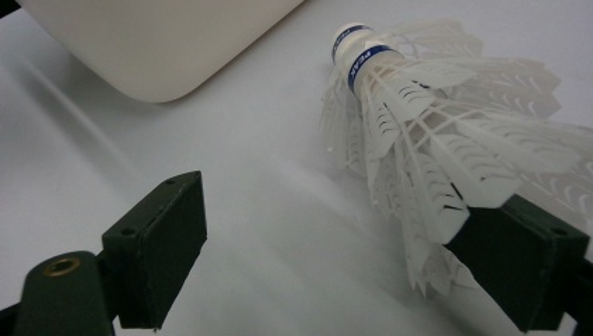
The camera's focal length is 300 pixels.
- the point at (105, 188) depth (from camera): 15.8 centimetres
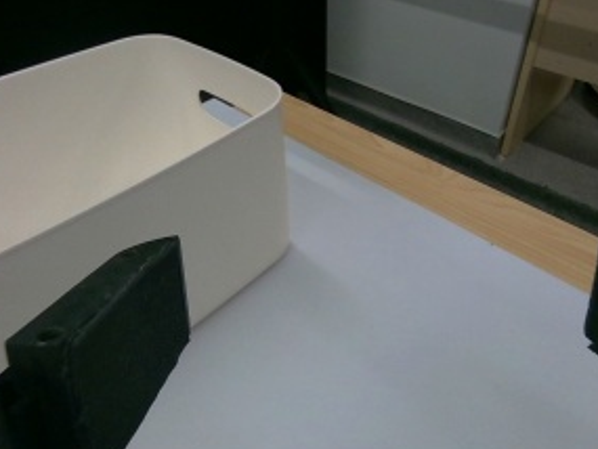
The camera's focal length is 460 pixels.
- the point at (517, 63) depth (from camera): 129.2 centimetres
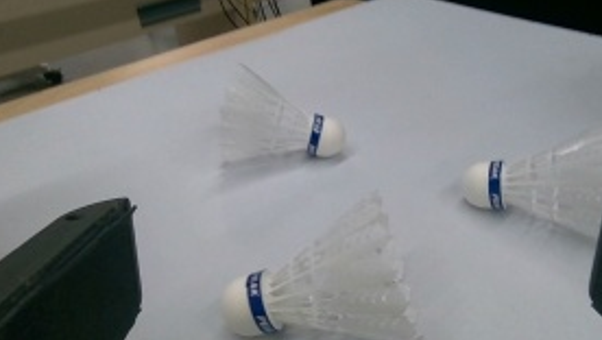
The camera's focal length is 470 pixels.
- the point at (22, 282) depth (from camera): 6.1 centimetres
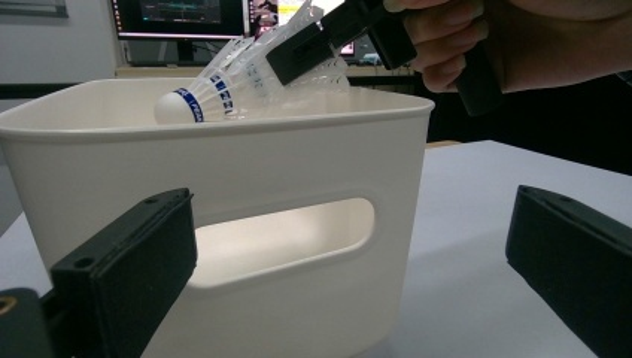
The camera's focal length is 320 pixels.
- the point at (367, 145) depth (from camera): 13.4 centimetres
